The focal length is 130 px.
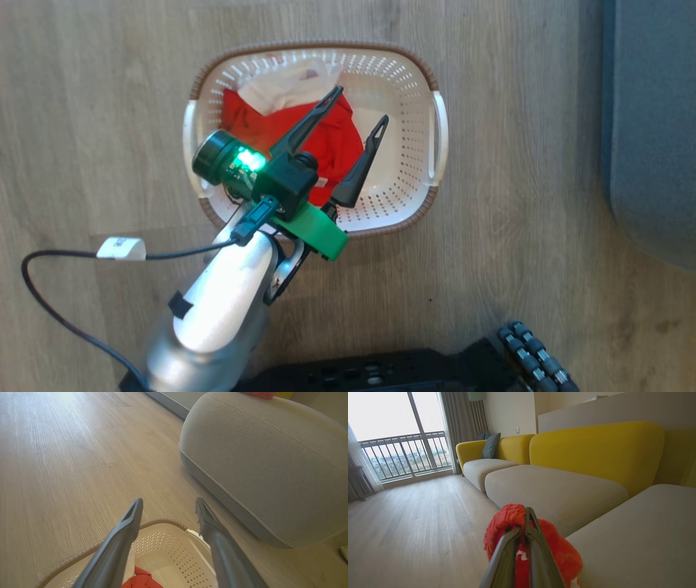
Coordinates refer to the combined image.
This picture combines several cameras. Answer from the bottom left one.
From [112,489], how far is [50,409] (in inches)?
30.35

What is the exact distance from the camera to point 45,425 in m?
0.67

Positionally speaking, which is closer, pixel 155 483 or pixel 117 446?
pixel 155 483

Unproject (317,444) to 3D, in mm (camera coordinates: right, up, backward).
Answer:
(328, 93, -282)

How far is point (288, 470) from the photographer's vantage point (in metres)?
0.31

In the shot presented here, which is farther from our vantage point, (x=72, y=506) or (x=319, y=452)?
(x=72, y=506)

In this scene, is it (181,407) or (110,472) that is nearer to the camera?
(110,472)

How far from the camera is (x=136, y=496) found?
498mm

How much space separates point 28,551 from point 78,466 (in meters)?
0.33

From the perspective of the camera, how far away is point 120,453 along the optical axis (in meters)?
0.65

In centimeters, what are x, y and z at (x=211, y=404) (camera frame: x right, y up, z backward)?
(12.4, 25.9, -41.7)

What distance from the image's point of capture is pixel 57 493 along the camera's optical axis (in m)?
0.44

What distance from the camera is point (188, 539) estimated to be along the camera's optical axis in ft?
0.95

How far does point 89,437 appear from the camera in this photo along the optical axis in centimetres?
67.7

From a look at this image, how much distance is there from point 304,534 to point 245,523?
0.17 metres

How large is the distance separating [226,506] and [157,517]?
0.877 feet

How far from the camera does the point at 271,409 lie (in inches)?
13.77

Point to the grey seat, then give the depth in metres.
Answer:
(271, 468), 0.339 metres
